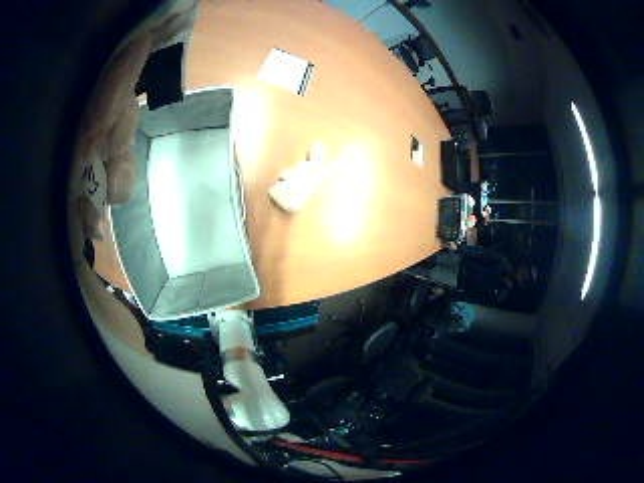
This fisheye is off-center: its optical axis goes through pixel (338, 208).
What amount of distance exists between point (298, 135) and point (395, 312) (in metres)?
2.71

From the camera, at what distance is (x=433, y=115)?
3.572 feet

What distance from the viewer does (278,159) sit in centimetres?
37.3

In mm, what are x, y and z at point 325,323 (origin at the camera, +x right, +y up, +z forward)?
(-162, -1286, 1361)

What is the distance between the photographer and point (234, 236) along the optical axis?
0.30 m

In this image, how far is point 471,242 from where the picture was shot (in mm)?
1846

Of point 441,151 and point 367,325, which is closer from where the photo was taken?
point 441,151

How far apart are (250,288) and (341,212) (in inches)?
13.65

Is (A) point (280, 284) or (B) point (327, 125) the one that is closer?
(A) point (280, 284)

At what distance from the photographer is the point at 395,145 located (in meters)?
0.69

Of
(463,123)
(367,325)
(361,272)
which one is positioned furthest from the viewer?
(367,325)

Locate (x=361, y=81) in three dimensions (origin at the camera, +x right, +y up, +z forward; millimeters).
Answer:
(95, 551, 547)

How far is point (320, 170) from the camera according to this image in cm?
36.5

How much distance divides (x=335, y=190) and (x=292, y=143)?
0.19 meters

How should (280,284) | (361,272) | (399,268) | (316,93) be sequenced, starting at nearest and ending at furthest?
(280,284)
(316,93)
(361,272)
(399,268)

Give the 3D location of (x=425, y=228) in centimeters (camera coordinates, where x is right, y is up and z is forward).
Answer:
(58.0, -16.0, 92.5)

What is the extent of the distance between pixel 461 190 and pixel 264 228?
72.83 inches

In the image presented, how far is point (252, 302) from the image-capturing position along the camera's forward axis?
0.33 m

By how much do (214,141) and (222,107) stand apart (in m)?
0.11

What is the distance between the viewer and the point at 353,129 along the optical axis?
20.62 inches

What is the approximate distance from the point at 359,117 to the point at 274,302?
0.71m

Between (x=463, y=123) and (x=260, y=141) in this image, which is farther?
(x=463, y=123)

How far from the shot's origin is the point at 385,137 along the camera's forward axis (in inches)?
25.15
